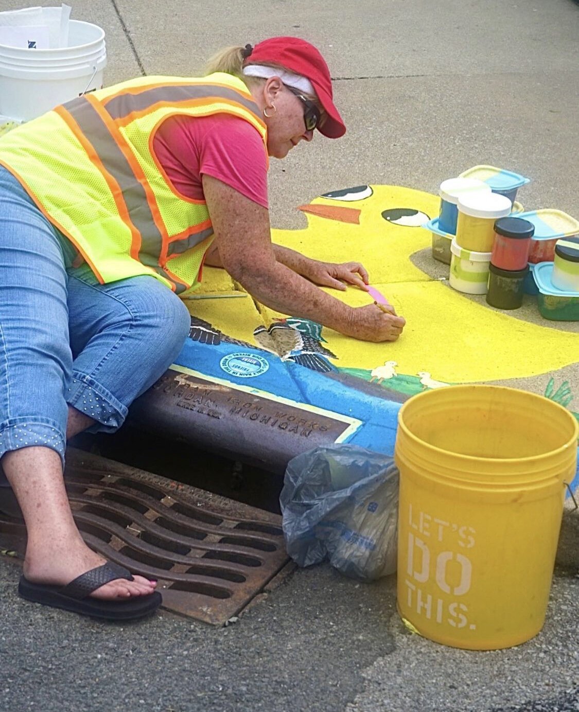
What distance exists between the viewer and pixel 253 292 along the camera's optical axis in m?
2.90

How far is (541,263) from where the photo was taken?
343 centimetres

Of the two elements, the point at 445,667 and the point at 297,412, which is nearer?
the point at 445,667

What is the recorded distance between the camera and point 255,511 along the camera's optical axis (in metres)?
2.55

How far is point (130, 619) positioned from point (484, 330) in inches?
64.7

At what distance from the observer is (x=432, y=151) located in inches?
193

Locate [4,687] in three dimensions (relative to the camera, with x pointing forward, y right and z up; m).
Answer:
(1.98, -0.57, -0.66)

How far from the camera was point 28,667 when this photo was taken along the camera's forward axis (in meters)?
2.03

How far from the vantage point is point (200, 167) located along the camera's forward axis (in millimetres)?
2727

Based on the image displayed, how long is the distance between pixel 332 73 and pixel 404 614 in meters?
4.46

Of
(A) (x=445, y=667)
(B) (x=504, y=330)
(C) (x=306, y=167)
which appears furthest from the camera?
(C) (x=306, y=167)

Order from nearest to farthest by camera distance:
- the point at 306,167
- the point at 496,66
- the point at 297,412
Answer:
1. the point at 297,412
2. the point at 306,167
3. the point at 496,66

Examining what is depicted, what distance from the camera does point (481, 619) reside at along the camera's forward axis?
204 cm

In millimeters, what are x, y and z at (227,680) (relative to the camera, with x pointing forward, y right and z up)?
(2014, -126, -658)

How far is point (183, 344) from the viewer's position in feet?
9.49

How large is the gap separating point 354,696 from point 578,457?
842 millimetres

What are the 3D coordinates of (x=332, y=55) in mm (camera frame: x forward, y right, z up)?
(6344, 273, 1921)

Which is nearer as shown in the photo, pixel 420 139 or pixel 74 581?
pixel 74 581

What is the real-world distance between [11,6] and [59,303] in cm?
527

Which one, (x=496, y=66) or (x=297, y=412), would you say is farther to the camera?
(x=496, y=66)

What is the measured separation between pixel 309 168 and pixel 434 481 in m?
3.03

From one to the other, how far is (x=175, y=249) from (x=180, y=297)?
1.79 ft

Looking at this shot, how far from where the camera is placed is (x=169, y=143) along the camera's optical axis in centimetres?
272
